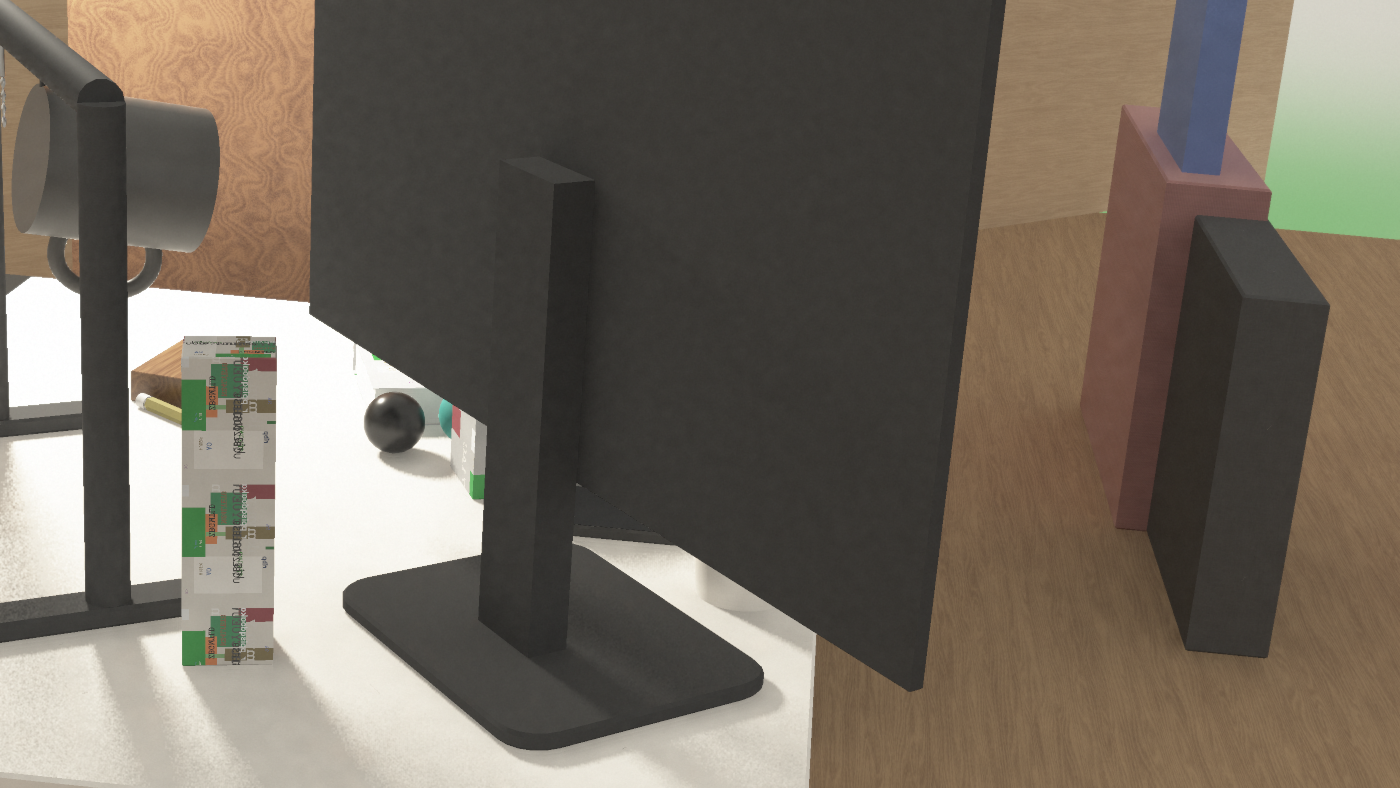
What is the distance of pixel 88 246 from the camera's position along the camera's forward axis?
115.2 cm

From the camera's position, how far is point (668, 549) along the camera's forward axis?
1.388 m

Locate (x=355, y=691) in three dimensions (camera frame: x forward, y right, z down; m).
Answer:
(1.172, -0.186, 0.161)

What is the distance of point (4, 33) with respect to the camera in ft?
4.190

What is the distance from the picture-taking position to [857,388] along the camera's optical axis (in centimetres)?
97.9

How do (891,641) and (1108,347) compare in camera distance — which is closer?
(891,641)

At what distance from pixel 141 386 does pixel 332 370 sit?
15.9 centimetres

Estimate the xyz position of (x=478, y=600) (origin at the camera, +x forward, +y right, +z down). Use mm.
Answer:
(1270, -130, 121)

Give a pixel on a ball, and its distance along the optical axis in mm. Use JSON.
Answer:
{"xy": [394, 422], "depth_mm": 1487}

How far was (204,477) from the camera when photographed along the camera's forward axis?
1150 mm

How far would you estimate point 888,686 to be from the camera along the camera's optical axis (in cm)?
309.6

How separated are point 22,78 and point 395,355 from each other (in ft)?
9.264

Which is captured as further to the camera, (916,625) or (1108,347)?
(1108,347)

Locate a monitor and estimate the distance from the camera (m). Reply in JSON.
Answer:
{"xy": [659, 319], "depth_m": 1.101}

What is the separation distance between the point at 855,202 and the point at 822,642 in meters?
2.303

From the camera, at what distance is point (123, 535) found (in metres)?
1.211

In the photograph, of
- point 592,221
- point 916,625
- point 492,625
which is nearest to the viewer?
point 916,625

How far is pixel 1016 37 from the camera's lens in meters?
5.526

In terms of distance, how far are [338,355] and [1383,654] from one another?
2145 millimetres
